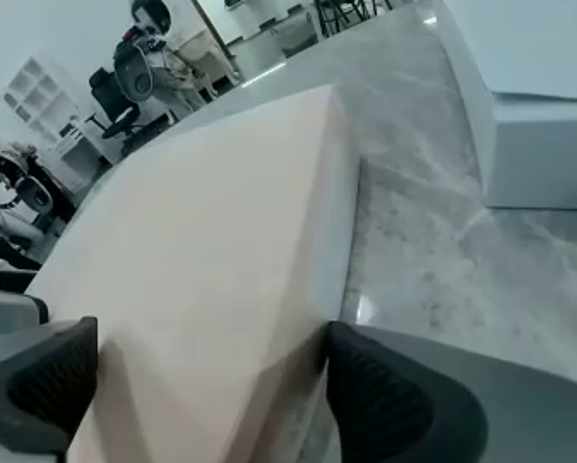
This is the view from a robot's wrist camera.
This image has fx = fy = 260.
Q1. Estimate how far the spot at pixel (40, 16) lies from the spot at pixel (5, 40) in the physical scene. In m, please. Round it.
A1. 0.67 m

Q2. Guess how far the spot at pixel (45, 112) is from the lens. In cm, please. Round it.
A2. 229 cm

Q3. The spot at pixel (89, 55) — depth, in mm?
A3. 2110 mm

